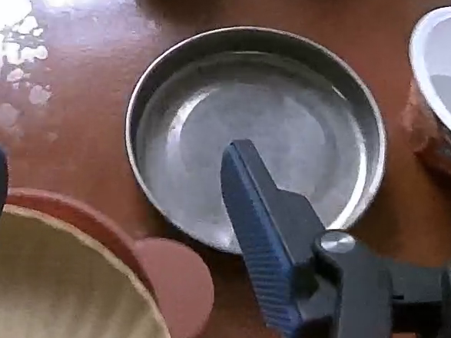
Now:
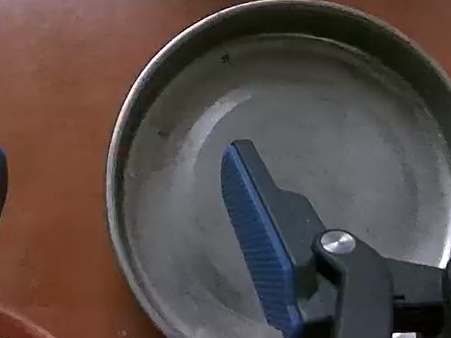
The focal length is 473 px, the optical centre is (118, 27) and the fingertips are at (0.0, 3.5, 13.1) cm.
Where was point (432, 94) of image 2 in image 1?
[344, 84]
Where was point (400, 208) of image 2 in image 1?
[324, 158]
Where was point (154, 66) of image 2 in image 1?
[147, 76]
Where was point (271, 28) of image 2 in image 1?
[229, 48]
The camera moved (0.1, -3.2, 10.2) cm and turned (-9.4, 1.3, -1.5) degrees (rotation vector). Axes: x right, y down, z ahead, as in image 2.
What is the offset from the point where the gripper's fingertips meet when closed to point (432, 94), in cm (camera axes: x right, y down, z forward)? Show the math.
Same point in image 1: (344, 84)
Lens distortion: too large to triangulate
Depth ≈ 15.4 cm
Right of the camera ≈ 12.3 cm
Down from the camera ≈ 2.6 cm
Offset = (right, down, depth) − fingertips = (12.3, 2.6, 15.4) − (0.0, 3.5, 13.1) = (12.3, -0.9, 2.3) cm
Between the fingers? no
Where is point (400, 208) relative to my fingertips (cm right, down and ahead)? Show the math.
Same point in image 1: (324, 158)
Lens distortion: too large to triangulate
Depth ≈ 14.4 cm
Right of the camera ≈ 10.5 cm
Down from the camera ≈ 6.7 cm
Offset = (right, down, depth) − fingertips = (10.5, 6.7, 14.4) − (0.0, 3.5, 13.1) = (10.5, 3.2, 1.3) cm
Between the fingers? no
